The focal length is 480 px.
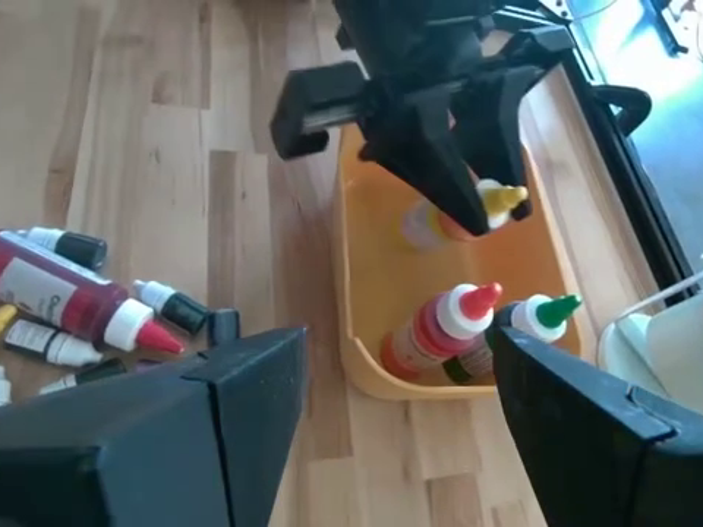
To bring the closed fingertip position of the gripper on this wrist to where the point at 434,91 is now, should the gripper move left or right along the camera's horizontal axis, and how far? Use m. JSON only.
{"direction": "right", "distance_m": 0.028}

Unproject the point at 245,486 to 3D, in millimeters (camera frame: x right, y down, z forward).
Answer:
(-15, 32, 67)

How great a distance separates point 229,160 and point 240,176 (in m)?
0.017

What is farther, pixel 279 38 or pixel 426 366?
pixel 279 38

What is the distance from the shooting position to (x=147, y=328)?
270 mm

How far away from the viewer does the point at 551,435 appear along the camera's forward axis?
0.263 feet

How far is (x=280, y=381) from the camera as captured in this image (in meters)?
0.084

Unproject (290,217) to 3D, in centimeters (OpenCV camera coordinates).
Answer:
(-4.6, -3.5, 36.1)

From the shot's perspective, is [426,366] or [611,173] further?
[611,173]

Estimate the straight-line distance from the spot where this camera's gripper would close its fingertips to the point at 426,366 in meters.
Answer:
0.195

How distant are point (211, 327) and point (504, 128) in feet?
0.674

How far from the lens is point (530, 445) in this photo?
8.8 centimetres

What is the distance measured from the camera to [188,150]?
361mm

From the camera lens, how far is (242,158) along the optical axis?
37.3 cm

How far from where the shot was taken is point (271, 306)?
0.324m

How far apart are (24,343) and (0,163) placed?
13.6 centimetres

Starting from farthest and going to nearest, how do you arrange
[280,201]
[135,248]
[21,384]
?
1. [280,201]
2. [135,248]
3. [21,384]

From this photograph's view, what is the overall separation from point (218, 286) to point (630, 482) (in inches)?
11.33

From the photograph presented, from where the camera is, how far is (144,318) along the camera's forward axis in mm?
270

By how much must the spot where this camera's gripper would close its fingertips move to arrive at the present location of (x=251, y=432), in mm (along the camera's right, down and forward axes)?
(-27, 6, -39)

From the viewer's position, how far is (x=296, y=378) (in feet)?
0.314

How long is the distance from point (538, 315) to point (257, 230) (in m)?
0.200

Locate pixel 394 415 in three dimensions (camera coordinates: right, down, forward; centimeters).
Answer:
(2.9, 10.1, 31.5)

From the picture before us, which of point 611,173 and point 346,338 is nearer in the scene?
point 346,338

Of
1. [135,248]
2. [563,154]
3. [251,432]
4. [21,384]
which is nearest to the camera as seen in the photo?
[251,432]

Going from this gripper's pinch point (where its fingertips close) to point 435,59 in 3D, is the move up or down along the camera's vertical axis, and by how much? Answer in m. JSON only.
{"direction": "up", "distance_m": 0.125}

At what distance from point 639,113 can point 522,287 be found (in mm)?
338
